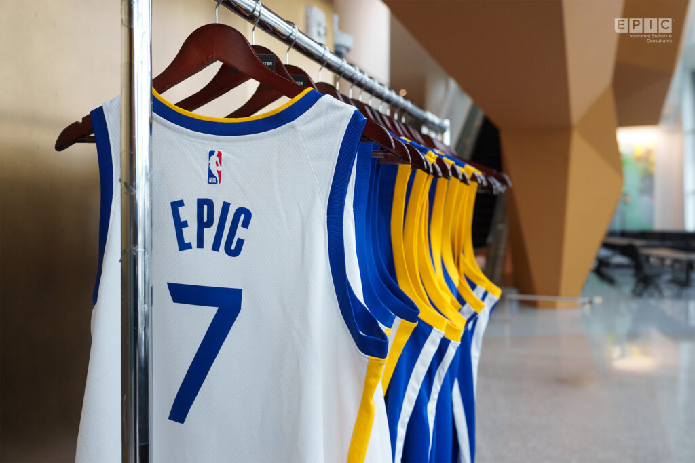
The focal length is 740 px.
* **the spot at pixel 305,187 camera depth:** 90.4 cm.
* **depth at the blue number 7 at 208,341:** 92.9 cm.
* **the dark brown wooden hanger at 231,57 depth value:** 96.1 cm.
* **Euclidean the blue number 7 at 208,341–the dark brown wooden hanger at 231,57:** 36.6 cm.
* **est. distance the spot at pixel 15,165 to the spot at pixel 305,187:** 41.8 cm.
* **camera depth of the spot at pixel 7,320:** 100.6 cm.
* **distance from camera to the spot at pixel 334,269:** 89.0 cm.
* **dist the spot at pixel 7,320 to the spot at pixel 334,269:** 46.6 cm.
